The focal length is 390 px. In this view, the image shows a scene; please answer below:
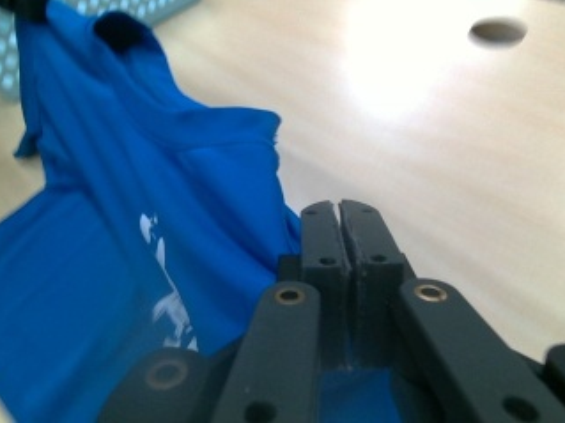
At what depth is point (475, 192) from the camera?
0.25 m

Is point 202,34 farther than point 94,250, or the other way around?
point 202,34

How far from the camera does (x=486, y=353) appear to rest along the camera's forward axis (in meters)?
0.05

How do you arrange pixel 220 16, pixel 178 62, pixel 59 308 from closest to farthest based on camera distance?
pixel 59 308, pixel 178 62, pixel 220 16

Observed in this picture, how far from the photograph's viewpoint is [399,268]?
77mm

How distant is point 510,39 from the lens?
345 mm

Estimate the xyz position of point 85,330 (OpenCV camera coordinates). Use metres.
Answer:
(-0.119, 0.072, 0.239)

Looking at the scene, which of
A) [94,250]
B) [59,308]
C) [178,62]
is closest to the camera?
[59,308]

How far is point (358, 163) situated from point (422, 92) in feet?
0.32

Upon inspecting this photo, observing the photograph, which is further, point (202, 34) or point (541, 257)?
point (202, 34)

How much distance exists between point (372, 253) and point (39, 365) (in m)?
0.23

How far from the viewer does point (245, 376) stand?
53mm

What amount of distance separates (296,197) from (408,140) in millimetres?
97

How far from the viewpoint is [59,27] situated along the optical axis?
0.28 meters

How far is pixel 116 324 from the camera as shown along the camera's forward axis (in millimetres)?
237

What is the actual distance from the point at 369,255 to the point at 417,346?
0.02 meters

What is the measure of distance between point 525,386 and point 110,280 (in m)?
0.26

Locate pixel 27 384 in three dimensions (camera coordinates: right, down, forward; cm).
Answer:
(-14.4, 9.8, 22.4)

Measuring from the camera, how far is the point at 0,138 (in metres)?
0.38

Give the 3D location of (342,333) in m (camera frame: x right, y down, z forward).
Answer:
(0.013, 0.026, 0.082)

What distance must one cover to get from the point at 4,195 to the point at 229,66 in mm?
230

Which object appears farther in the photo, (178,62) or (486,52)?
(178,62)

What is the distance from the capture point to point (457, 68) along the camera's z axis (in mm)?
333
